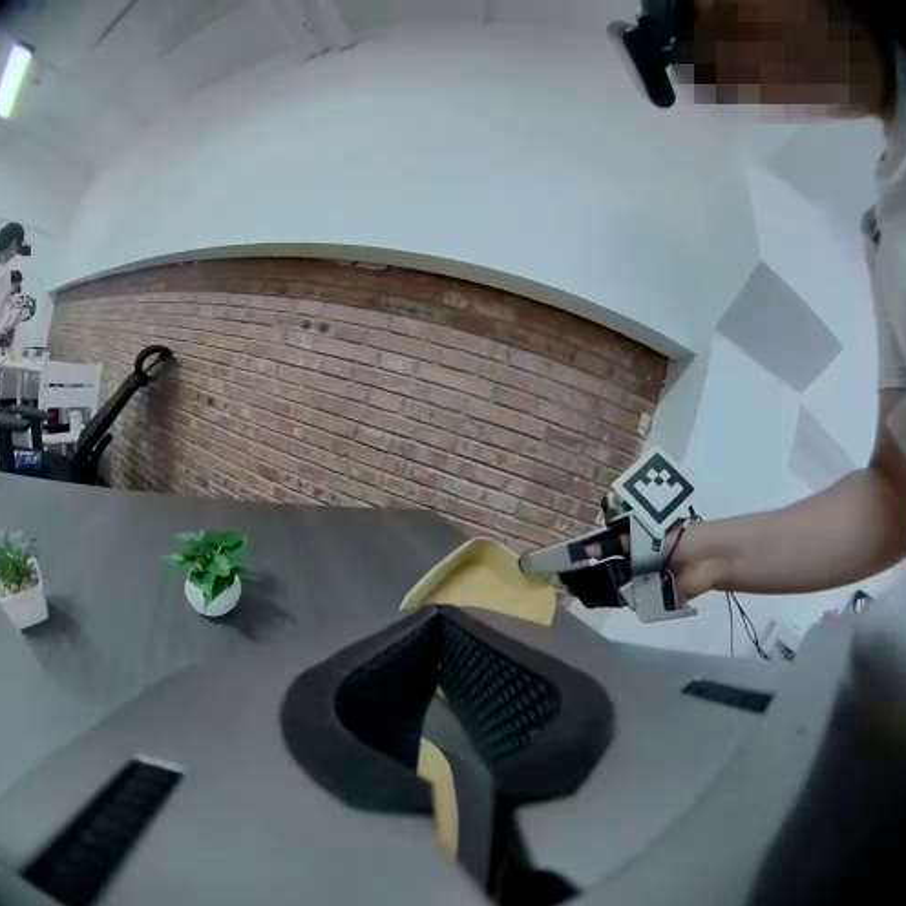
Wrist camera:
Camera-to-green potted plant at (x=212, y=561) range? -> 23.0 cm
